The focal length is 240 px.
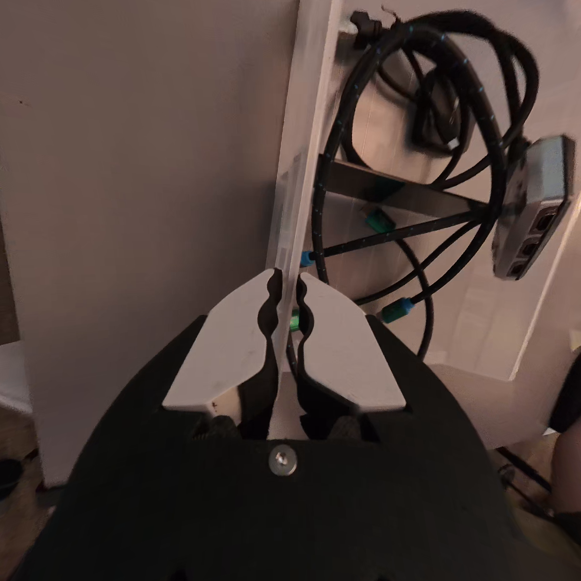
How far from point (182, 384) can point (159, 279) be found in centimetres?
14.7

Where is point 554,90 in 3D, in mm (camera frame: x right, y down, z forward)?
(295, -224, 272)

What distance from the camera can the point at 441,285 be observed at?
21.2 centimetres

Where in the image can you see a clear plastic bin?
(317, 103)

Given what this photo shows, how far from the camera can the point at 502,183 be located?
5.78 inches

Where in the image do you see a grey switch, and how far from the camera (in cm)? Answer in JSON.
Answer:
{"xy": [534, 201], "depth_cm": 12.8}

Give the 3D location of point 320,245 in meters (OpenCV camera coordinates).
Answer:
(0.019, -0.028, 0.155)

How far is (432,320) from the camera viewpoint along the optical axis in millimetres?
246

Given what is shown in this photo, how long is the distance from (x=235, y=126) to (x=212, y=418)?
0.651 ft

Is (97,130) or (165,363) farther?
(97,130)

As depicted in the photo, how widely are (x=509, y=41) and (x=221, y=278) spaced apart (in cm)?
26.2

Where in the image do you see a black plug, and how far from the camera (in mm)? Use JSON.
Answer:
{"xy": [440, 119], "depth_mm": 214}

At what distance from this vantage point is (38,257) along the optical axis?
0.541 feet

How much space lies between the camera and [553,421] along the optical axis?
469 millimetres

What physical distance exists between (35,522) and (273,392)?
4.821 ft

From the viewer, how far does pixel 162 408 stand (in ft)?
0.208

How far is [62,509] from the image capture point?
4.7 centimetres

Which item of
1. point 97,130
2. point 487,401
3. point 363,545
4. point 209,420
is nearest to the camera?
point 363,545

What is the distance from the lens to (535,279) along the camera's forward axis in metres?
0.232

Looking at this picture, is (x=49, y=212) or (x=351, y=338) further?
(x=49, y=212)
